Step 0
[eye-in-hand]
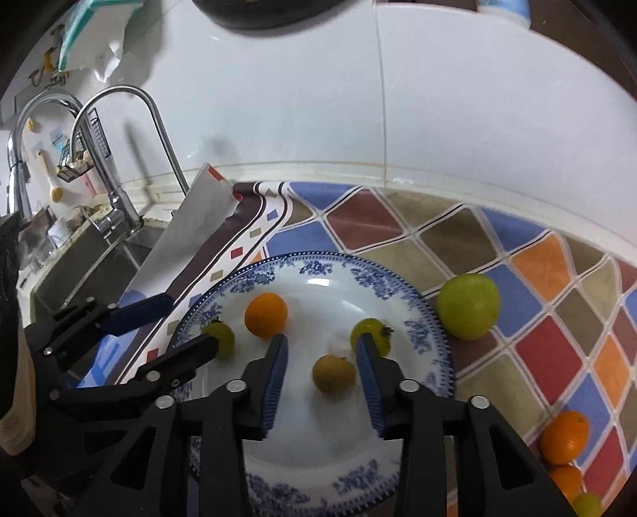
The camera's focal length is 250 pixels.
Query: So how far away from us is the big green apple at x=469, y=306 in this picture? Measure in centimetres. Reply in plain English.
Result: Its depth is about 14.1 cm.
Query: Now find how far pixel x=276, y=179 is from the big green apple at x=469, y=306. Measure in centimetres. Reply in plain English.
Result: The distance is about 25.9 cm.
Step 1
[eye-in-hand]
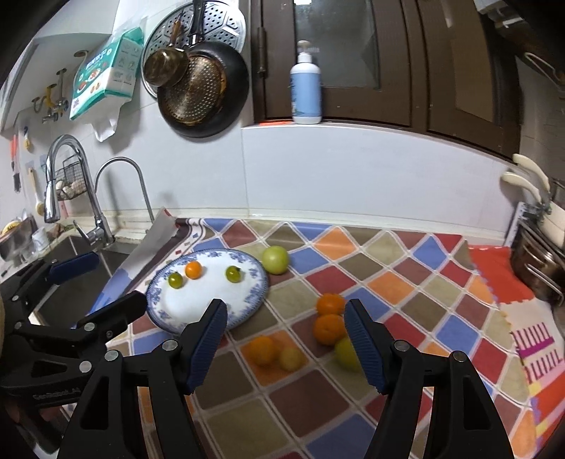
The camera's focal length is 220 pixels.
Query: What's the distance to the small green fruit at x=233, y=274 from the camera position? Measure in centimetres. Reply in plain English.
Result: Estimated at 35.6 cm.
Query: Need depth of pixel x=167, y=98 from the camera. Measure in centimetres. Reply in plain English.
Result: I'd say 33.6 cm.
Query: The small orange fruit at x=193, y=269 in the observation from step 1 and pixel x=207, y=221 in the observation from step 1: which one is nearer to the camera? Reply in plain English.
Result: The small orange fruit at x=193, y=269 in the observation from step 1 is closer.
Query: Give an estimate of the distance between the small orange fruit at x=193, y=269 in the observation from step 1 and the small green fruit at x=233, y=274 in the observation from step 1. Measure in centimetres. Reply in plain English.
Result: I get 7.7 cm.
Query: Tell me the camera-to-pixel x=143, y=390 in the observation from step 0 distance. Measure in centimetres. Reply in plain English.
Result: It's 7.9 cm away.
